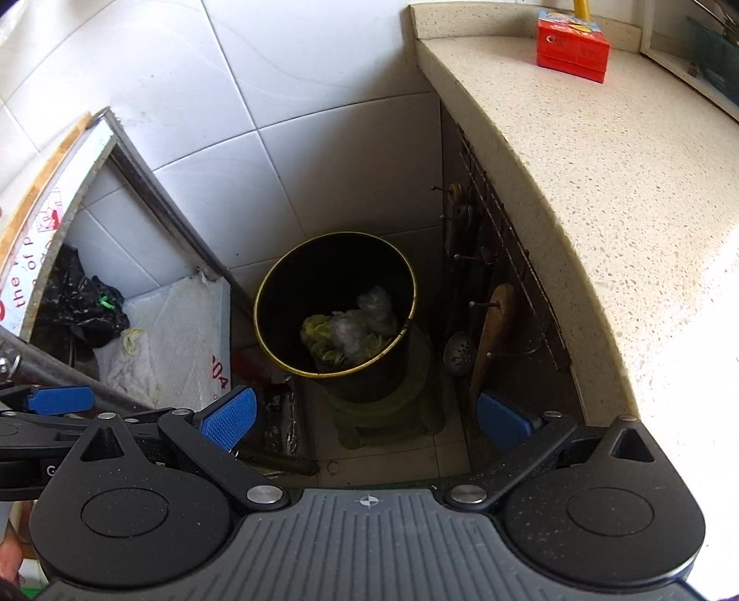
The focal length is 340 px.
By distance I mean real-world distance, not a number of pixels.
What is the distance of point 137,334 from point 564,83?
0.665 meters

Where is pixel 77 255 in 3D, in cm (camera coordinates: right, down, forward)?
(-54.4, -9.5, 45.8)

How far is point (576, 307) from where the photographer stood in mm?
127

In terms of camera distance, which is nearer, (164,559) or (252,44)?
(164,559)

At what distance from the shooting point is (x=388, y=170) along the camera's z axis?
0.446 m

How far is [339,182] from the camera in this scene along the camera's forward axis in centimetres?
45.6

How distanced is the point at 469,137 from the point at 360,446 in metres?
0.712

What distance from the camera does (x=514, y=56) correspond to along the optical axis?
232mm

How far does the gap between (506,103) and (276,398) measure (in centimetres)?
73.6

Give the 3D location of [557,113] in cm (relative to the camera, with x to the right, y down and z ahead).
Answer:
(12.0, -12.6, 17.6)

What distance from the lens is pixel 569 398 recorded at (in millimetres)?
175

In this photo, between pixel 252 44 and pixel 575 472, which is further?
pixel 252 44

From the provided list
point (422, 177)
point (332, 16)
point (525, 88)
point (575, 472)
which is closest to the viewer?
point (575, 472)

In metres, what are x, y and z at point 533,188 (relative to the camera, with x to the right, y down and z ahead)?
(0.077, -0.057, 0.147)

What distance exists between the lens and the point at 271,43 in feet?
0.896

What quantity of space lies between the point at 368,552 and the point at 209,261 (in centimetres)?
55.4

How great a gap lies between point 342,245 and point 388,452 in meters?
0.504

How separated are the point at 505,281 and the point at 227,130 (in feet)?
1.166

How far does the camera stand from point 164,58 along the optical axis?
0.251 meters

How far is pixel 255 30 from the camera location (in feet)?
0.836

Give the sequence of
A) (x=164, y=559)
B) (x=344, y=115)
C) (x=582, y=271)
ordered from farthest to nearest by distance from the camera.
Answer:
(x=344, y=115) > (x=582, y=271) > (x=164, y=559)

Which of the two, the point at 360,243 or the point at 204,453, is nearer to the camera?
the point at 204,453

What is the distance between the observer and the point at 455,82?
21.3 cm
